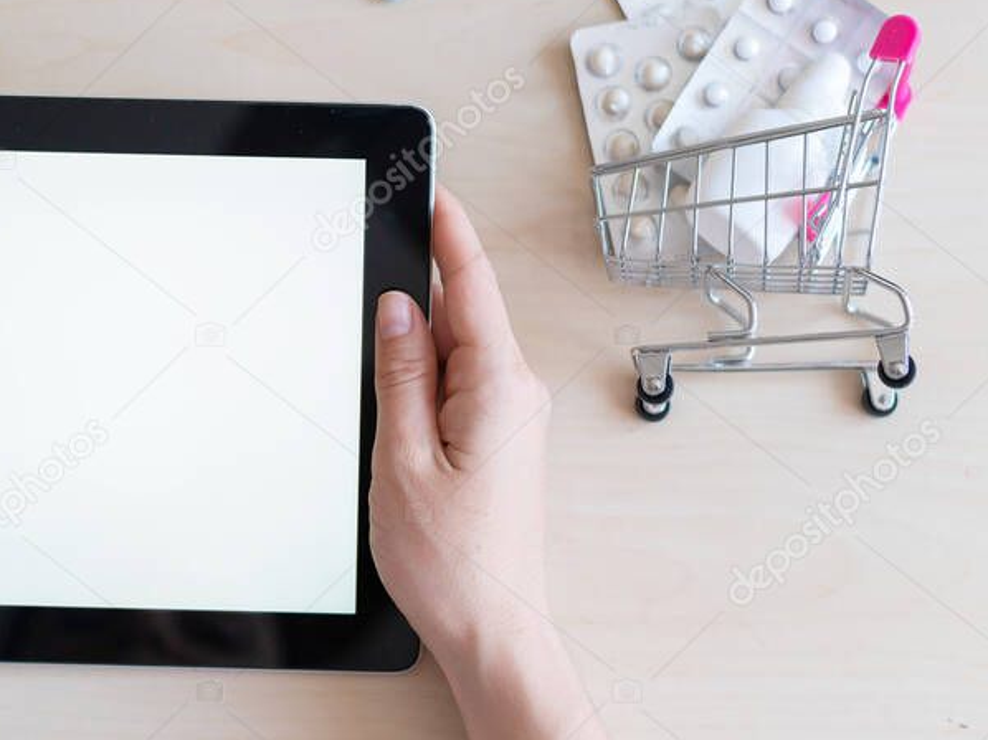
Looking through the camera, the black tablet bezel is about 20.1 inches away.
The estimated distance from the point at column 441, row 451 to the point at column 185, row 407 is 3.3 inches.
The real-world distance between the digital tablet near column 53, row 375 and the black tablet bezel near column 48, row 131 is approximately 3.0 inches.
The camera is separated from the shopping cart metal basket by 20.5 inches.
